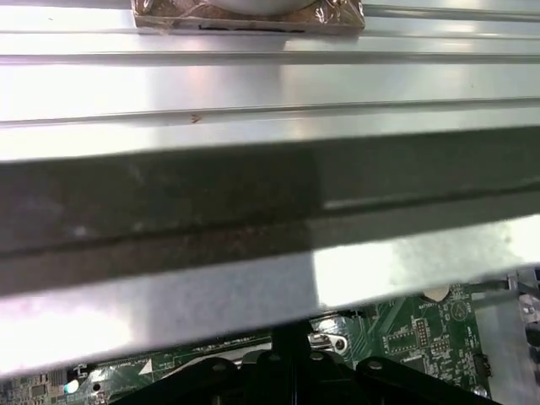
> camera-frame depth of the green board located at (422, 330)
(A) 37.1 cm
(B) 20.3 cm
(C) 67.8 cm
B
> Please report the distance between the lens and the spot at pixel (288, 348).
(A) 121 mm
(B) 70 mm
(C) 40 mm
A
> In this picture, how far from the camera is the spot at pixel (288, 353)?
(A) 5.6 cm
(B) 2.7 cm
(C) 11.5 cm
C
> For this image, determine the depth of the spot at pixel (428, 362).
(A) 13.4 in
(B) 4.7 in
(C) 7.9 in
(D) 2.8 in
C
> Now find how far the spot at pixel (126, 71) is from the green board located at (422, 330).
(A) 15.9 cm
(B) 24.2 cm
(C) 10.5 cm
B
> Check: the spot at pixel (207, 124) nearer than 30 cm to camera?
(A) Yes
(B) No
A
